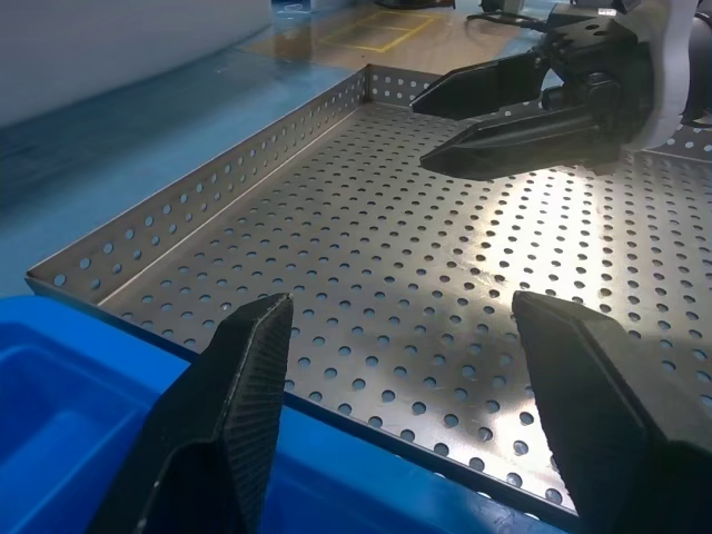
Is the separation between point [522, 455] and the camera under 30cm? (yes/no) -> yes
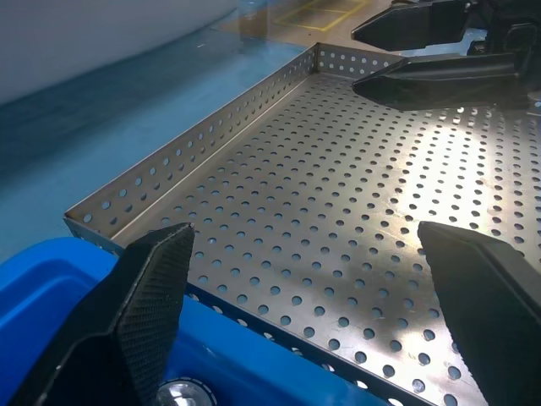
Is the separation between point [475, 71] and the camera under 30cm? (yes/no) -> yes
